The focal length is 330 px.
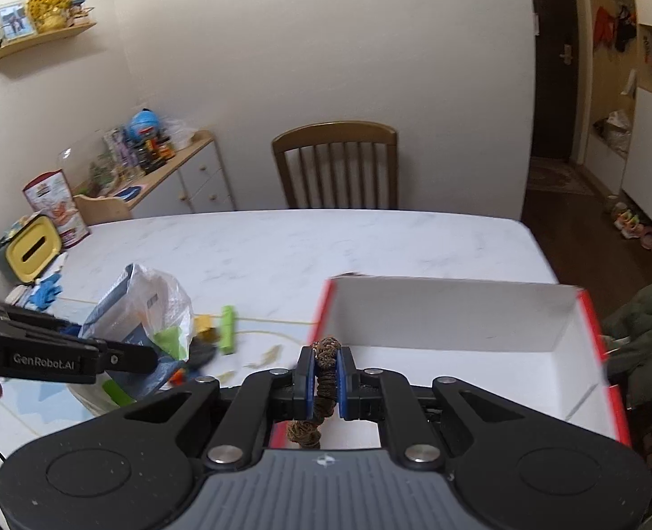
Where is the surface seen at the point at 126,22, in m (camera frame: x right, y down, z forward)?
(-0.860, -1.064, 0.975)

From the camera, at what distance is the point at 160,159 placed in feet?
3.59

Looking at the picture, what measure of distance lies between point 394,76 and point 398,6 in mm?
275

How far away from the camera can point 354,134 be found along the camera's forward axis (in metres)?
1.11

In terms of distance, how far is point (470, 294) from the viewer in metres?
0.33

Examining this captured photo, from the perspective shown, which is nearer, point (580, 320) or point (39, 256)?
point (580, 320)

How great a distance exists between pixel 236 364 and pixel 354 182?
0.98m

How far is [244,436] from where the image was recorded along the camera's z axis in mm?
61

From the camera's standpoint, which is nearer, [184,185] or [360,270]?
[360,270]

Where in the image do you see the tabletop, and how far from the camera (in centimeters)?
[282,240], 62.3 centimeters

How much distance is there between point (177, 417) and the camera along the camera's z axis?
0.07 meters

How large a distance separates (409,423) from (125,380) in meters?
0.19

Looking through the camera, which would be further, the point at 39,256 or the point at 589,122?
the point at 589,122

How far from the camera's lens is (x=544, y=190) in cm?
210.4

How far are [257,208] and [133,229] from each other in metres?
0.77

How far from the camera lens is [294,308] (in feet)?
1.58

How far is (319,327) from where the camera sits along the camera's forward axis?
1.010ft

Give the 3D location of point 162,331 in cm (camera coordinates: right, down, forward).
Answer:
(-11.5, 4.6, 21.4)
